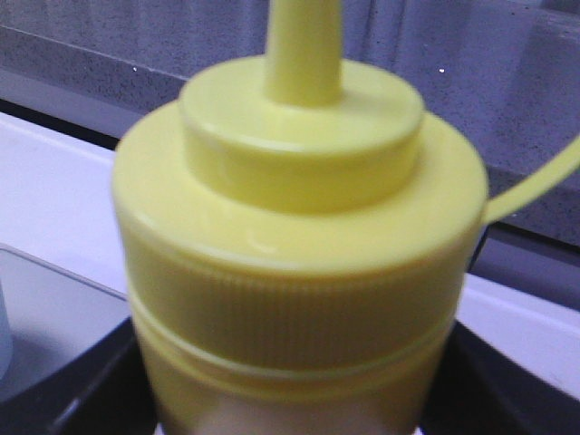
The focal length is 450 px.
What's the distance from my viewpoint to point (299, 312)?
Approx. 2.3 inches.
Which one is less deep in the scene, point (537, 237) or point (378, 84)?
Point (378, 84).
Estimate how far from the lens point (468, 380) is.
Approx. 3.1 inches.
